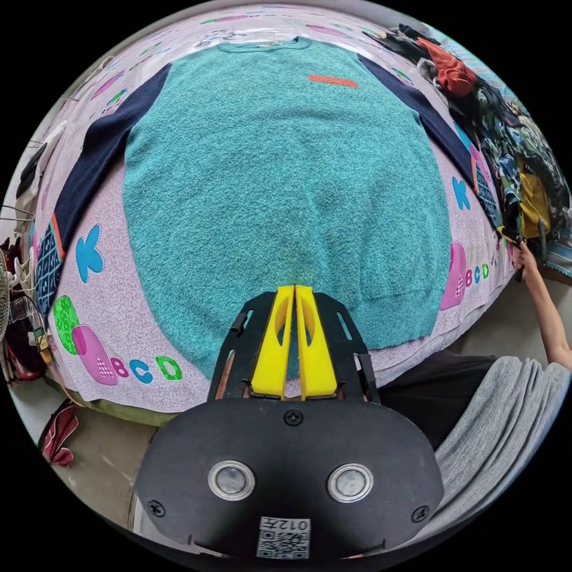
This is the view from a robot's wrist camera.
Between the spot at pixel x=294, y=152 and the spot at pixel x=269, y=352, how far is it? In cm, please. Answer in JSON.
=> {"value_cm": 19.9}
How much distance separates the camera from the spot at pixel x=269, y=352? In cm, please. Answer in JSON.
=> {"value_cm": 7.7}
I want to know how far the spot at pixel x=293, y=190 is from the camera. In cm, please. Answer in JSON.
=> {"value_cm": 15.9}
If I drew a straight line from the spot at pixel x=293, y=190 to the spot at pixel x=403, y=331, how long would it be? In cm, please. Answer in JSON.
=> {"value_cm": 23.7}
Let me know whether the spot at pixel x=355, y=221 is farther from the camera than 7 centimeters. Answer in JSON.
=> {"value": true}
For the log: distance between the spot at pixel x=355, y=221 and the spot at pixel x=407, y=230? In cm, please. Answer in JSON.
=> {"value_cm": 8.4}
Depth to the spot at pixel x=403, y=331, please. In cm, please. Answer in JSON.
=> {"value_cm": 20.9}
